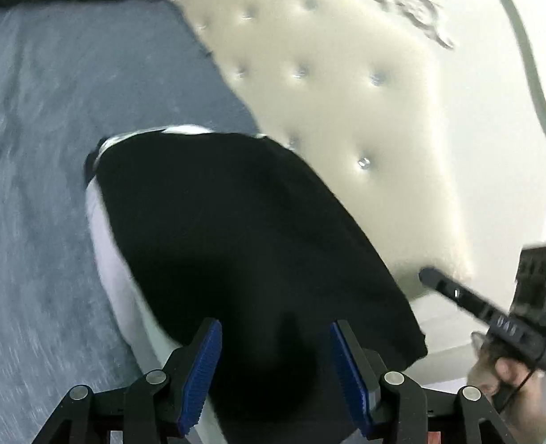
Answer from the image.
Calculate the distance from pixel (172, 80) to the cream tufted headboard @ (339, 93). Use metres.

About 0.294 metres.

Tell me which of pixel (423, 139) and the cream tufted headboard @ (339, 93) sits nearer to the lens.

Pixel (423, 139).

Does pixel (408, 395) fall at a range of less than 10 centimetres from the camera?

Yes.

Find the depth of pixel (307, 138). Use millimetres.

About 459 millimetres.

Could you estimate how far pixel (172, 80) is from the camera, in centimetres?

About 42.8 centimetres.

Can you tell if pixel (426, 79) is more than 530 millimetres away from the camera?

No.

